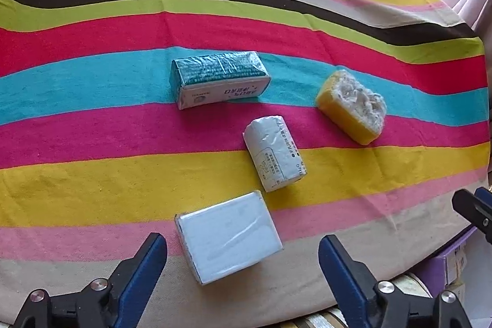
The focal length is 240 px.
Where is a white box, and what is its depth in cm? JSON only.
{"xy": [227, 237], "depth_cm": 10.8}
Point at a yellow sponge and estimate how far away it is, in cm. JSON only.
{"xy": [357, 110], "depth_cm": 18.4}
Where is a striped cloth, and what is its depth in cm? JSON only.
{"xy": [66, 152], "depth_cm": 13.6}
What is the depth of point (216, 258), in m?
0.103
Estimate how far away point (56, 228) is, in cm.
11.8
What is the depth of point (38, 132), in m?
0.133
